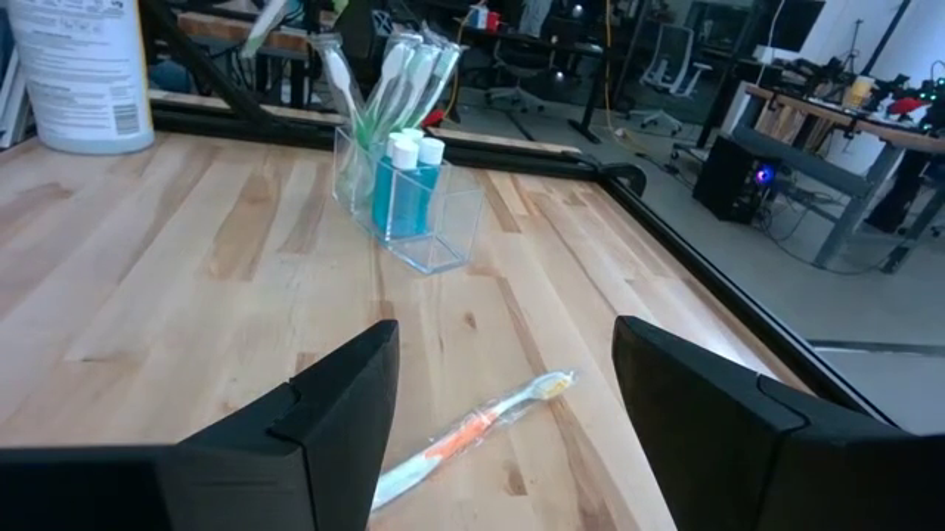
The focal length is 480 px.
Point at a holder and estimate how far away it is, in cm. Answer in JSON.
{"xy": [415, 207], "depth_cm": 46.5}
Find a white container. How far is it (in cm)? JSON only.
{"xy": [80, 46], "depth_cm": 46.2}
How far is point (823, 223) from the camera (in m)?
3.207
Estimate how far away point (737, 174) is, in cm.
312.1
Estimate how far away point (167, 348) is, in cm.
30.2
